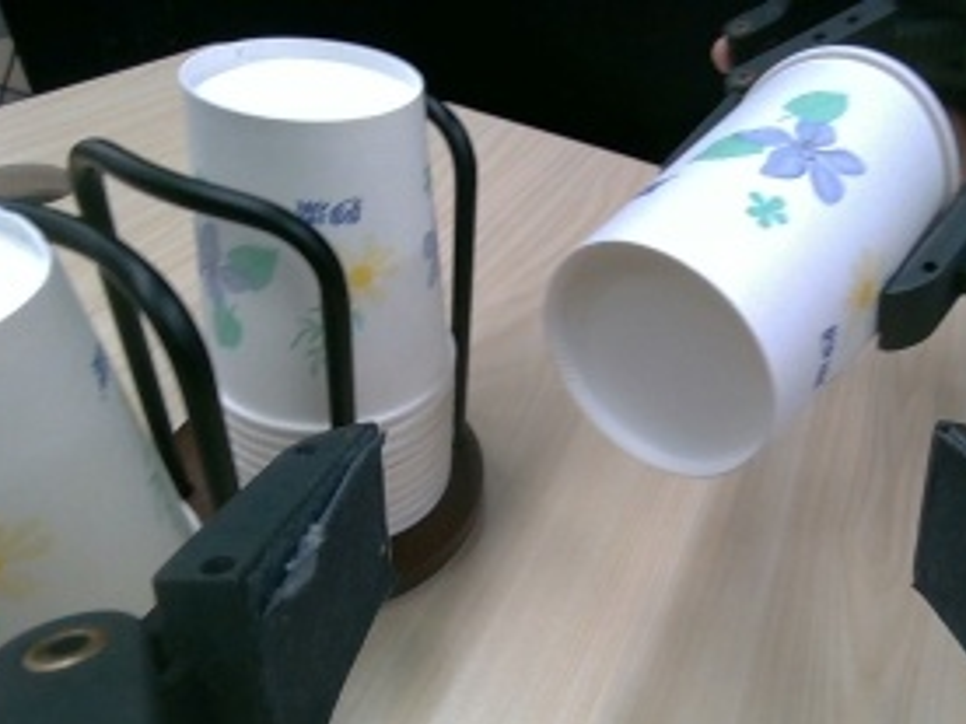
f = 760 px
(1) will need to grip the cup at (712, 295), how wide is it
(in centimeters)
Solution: 5.5 centimeters
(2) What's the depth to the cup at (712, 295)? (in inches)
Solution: 5.3 inches
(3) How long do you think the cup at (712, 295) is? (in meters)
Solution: 0.101 meters
